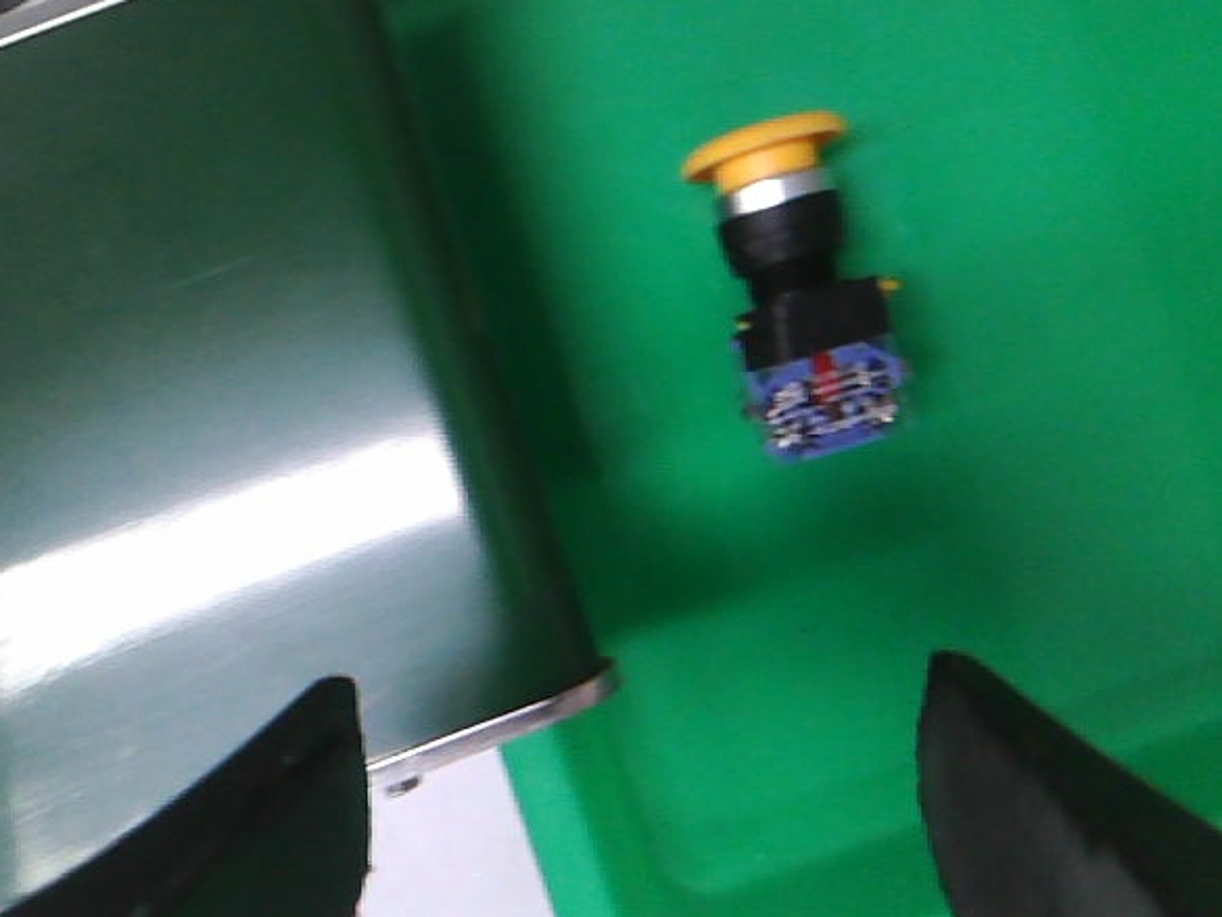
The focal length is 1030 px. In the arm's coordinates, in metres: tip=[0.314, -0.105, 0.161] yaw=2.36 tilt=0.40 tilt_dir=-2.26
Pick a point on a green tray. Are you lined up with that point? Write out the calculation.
Green tray: at (1072, 159)
Where the gripper would land: (678, 611)
Error right in the picture ≈ 0.100 m
Error up in the picture ≈ 0.111 m
Picture right, in the arm's axes = (cos(yaw), sin(yaw)) = (cos(2.36), sin(2.36)) = (-0.710, 0.704)
Picture up, in the arm's axes = (-sin(yaw), cos(yaw)) = (-0.704, -0.710)
Move = error right × picture right + error up × picture up = 0.100 × (-0.710, 0.704) + 0.111 × (-0.704, -0.710) = (-0.149, -0.008) m
Target = tip + move = (0.314, -0.105) + (-0.149, -0.008) = (0.165, -0.113) m
Length of the move = √((-0.149)² + (-0.008)²) = 0.149 m
Lined up (within 0.02 m)? 0.149 ≥ 0.02, so no
